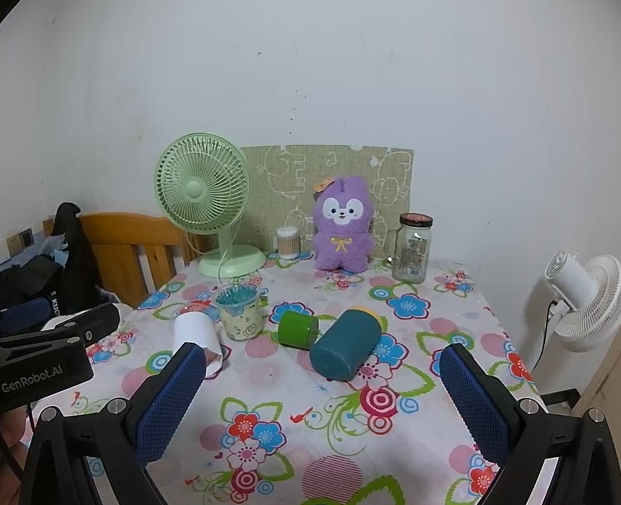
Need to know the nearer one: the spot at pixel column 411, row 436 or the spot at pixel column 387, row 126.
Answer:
spot at pixel column 411, row 436
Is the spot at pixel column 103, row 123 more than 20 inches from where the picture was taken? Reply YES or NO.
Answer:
YES.
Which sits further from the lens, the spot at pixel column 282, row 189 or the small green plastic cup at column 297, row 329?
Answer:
spot at pixel column 282, row 189
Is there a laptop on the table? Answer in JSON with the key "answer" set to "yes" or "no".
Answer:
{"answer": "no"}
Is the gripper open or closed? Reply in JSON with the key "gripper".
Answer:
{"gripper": "open"}
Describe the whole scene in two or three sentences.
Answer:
A table with a colourful floral tablecloth stands against a white wall, holding a green fan, a purple plush toy, a glass jar and several cups, some lying on their sides. A wooden chair is on the left and a white fan is on the right. Two black gripper jaws reach in from the bottom of the view.
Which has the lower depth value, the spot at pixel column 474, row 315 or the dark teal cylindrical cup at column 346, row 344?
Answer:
dark teal cylindrical cup at column 346, row 344
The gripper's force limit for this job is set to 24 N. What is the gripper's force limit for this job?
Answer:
The gripper's force limit is 24 N.
